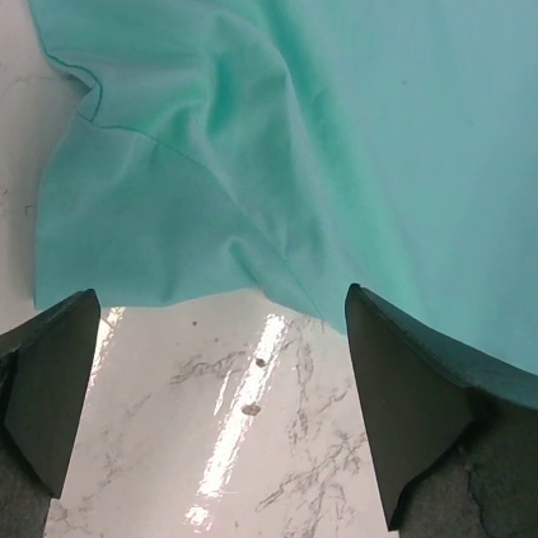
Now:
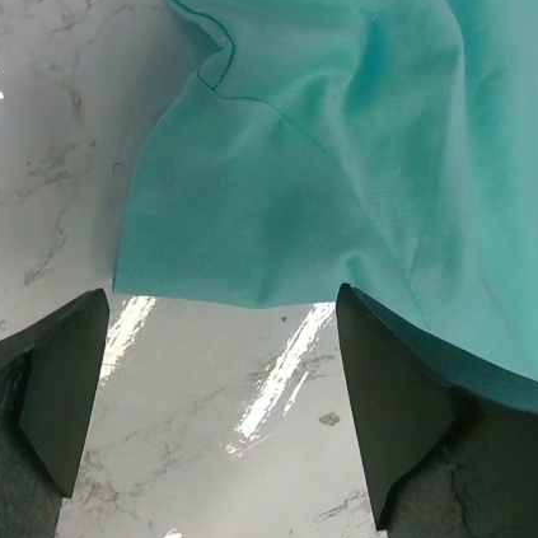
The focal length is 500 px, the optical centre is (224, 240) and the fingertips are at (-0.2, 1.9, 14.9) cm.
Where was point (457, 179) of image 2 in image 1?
[306, 172]
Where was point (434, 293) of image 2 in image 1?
[308, 268]
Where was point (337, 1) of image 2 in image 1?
[188, 49]
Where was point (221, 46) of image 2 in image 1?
[91, 87]
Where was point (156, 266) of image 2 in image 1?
[70, 279]
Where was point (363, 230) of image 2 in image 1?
[240, 224]
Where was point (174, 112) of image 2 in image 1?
[64, 145]
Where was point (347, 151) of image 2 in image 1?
[216, 163]
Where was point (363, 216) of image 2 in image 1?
[238, 213]
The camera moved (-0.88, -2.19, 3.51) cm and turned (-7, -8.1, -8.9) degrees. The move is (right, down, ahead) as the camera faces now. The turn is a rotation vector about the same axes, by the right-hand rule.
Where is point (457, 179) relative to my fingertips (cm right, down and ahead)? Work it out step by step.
In image 1: (306, 172)
Lens distortion: small
With the camera's turn undone = (306, 172) rotated by (7, 8.1, 8.9) degrees = (399, 125)
Shift in x = 399 - 457 = -58 px
Pixels from centre = 399 - 224 = 175 px
Depth = (focal length * move right - pixels from centre * move ahead) / shift = (500 * (-0.88) - 175 * 3.51) / (-58) = (-440 - 614.25) / (-58) = -1054.25 / (-58) = 18.2 cm
Right of the camera = (x - centre x) * depth / focal length = (457 - 224) * 18.2 / 500 = 8.5 cm
Down from the camera = (y - centre y) * depth / focal length = (179 - 240) * 18.2 / 500 = -2.2 cm
Offset = (right, down, depth) - fingertips = (8.5, -2.2, 18.2) - (-0.2, 1.9, 14.9) = (8.7, -4.1, 3.3) cm
Is that point where the fingertips would close? no
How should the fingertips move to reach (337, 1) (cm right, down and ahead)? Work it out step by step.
In image 1: (188, 49)
Lens distortion: small
With the camera's turn undone = (188, 49) rotated by (7, 8.1, 8.9) degrees = (295, -24)
Shift in x = 295 - 337 = -42 px
Pixels from centre = 295 - 224 = 71 px
Depth = (focal length * move right - pixels from centre * move ahead) / shift = (500 * (-0.88) - 71 * 3.51) / (-42) = (-440 - 249.21) / (-42) = -689.21 / (-42) = 16.4 cm
Right of the camera = (x - centre x) * depth / focal length = (337 - 224) * 16.4 / 500 = 3.7 cm
Down from the camera = (y - centre y) * depth / focal length = (1 - 240) * 16.4 / 500 = -7.8 cm
Offset = (right, down, depth) - fingertips = (3.7, -7.8, 16.4) - (-0.2, 1.9, 14.9) = (3.9, -9.7, 1.5) cm
Is that point where the fingertips would close? no
